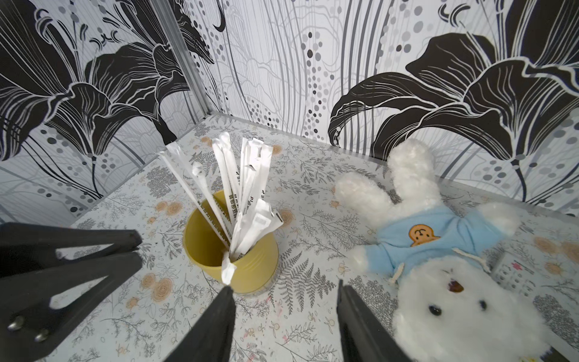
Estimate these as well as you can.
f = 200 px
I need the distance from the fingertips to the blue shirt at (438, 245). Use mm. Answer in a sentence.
Measured at the fingertips, my distance to the blue shirt at (438, 245) is 273 mm.

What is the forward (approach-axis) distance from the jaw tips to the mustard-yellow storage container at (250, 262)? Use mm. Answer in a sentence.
The fingertips would draw level with the mustard-yellow storage container at (250, 262) after a forward move of 125 mm.

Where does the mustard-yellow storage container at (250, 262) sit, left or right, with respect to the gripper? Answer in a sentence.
To line up with the mustard-yellow storage container at (250, 262), the gripper must shift left.

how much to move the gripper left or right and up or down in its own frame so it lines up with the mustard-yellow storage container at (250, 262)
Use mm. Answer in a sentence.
To line the gripper up with the mustard-yellow storage container at (250, 262) in its own frame, it should move 48 mm left and 114 mm down.

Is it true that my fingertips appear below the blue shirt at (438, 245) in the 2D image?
Yes.

